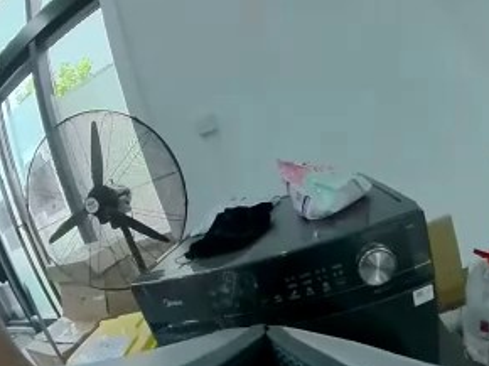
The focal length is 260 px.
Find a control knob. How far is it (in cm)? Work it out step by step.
Pixel: (376, 265)
Endpoints: (362, 279), (391, 250)
Apparent size = sqrt((391 - 362)**2 + (279 - 250)**2) = 41 px
Actual size ~ 6.3 cm
Depth = focal length * actual size / apparent size = 260 * 6.3 / 41 = 40.0 cm
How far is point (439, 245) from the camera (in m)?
1.05
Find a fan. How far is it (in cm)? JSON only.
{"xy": [107, 194], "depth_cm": 92.5}
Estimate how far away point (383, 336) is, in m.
0.41
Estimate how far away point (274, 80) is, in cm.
102.4
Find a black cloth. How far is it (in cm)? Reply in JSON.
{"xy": [235, 228], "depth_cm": 58.6}
